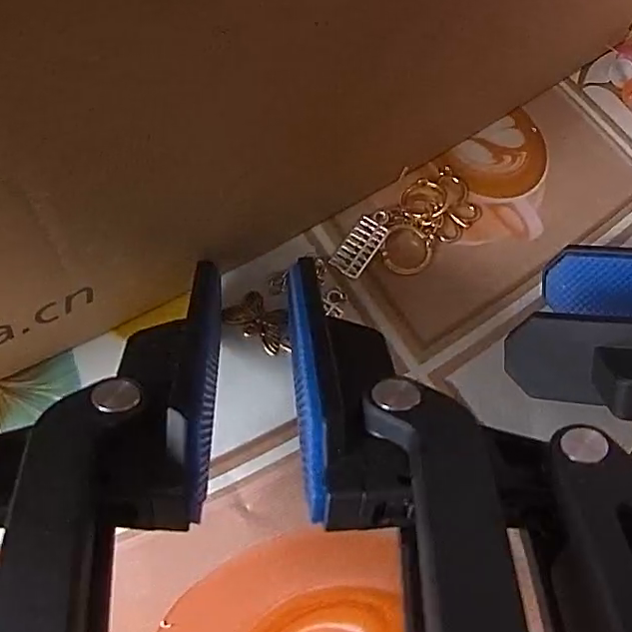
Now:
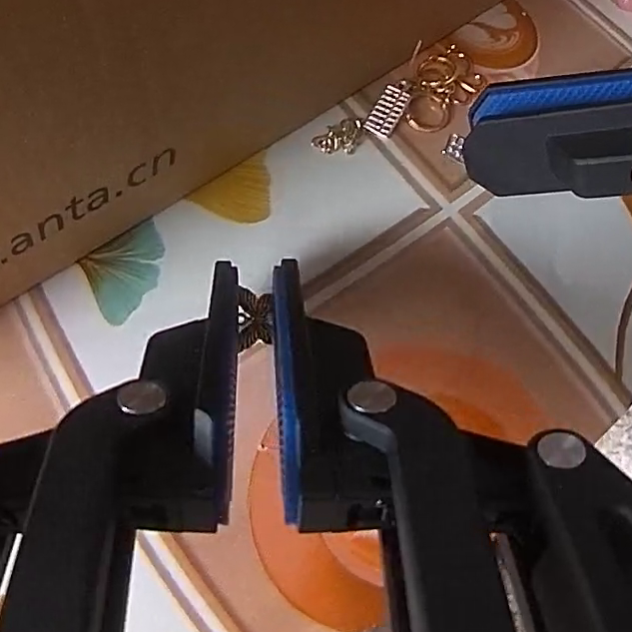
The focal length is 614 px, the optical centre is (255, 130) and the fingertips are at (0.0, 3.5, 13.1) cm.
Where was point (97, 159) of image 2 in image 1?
out of view
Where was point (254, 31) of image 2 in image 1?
[190, 168]
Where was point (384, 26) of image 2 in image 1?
[363, 145]
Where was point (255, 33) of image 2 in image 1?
[192, 170]
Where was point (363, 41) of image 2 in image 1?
[336, 164]
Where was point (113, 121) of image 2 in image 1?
[9, 262]
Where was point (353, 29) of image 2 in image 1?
[324, 158]
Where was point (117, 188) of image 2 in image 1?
[22, 325]
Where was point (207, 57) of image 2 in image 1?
[127, 198]
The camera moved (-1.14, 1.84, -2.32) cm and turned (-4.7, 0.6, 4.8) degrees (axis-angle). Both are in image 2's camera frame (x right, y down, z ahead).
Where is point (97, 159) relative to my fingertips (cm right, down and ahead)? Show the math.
Match in image 1: out of view, so can't triangulate
Estimated depth ≈ 11.6 cm
Right of the camera = (x - centre x) × depth / focal length = (97 - 255) × 11.6 / 614 = -3.0 cm
Down from the camera = (y - centre y) × depth / focal length = (159 - 130) × 11.6 / 614 = 0.5 cm
From the fingertips = (right, down, depth) - fingertips = (-3.0, 0.5, 11.6) - (0.0, 3.5, 13.1) = (-3.0, -3.0, -1.5) cm
Would the fingertips close on that exact spot? no
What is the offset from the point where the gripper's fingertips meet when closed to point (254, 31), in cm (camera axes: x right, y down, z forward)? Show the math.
Match in image 1: (190, 168)
Lens distortion: small
Corrected for the turn = (190, 168) rotated by (4.7, -0.6, -4.8) degrees = (185, 123)
Shift in y = 123 - 31 = 92 px
Pixels from centre = 123 - 130 = -7 px
Depth = (focal length × move down - pixels from centre × move ahead) / shift = (614 × 1.84 - (-7) × (-2.32)) / 92 = (1129.76 - 16.24) / 92 = 1113.52 / 92 = 12.1 cm
Right of the camera = (x - centre x) × depth / focal length = (254 - 255) × 12.1 / 614 = 0.0 cm
Down from the camera = (y - centre y) × depth / focal length = (31 - 130) × 12.1 / 614 = -2.0 cm
From the fingertips = (right, down, depth) - fingertips = (0.0, -2.0, 12.1) - (0.0, 3.5, 13.1) = (0.0, -5.5, -1.0) cm
Would the fingertips close on that exact spot? no
